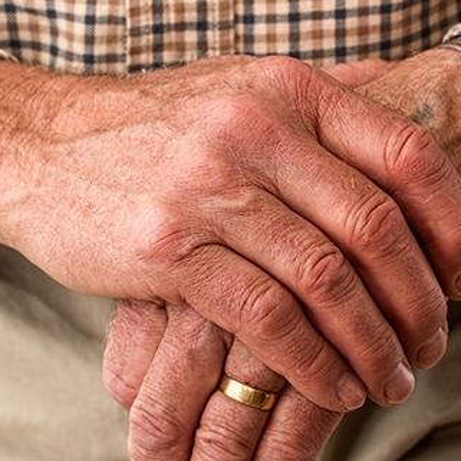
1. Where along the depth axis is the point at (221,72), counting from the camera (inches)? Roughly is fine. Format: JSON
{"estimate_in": 22}
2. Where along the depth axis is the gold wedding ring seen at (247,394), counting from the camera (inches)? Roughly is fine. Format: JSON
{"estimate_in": 22}
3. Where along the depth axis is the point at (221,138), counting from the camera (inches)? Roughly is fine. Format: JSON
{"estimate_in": 21}
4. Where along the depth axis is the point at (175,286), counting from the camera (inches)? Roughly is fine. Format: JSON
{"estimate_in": 22}
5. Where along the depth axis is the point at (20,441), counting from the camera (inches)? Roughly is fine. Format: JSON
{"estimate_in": 26}
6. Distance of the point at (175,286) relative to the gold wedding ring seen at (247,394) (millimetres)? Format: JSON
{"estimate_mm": 47}
